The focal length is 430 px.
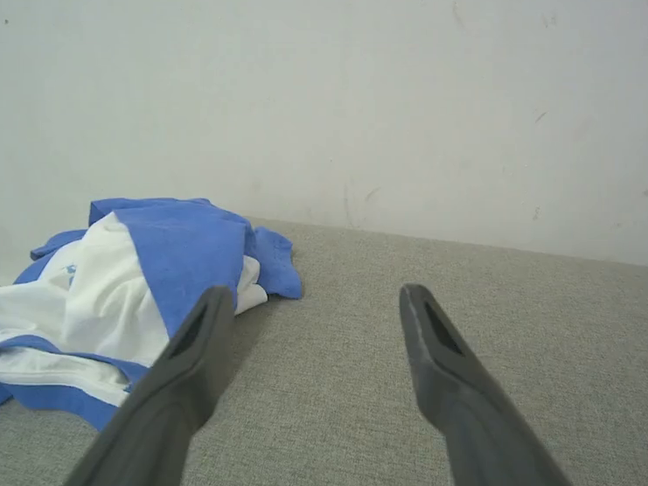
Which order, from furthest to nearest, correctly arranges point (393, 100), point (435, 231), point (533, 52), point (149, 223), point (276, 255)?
point (435, 231), point (393, 100), point (533, 52), point (276, 255), point (149, 223)

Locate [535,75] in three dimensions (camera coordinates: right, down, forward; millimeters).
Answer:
(248, -196, 498)

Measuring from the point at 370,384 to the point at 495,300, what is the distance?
148mm

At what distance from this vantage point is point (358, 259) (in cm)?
42.4

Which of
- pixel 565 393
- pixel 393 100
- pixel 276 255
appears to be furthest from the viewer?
pixel 393 100

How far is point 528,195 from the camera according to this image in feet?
1.868

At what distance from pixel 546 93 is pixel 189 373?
553 mm

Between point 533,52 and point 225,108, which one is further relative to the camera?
point 225,108

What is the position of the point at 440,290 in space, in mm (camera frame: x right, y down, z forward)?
(100, 42, 373)

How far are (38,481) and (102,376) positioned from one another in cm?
6.1

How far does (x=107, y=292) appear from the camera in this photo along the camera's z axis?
0.276m

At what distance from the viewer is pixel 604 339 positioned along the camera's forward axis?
31.9 cm

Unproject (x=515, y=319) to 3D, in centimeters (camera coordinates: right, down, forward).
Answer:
(14.9, 6.0, 33.7)

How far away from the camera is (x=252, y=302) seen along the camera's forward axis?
32.9 centimetres

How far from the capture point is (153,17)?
1.870ft

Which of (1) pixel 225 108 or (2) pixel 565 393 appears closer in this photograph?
(2) pixel 565 393

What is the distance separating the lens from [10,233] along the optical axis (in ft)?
2.773

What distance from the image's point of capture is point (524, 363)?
0.295 m

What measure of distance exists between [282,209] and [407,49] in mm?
291

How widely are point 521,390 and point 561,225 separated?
380 millimetres

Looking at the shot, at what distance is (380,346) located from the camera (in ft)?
1.009

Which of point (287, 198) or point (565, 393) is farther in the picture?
point (287, 198)

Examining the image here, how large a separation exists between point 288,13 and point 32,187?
0.562 meters
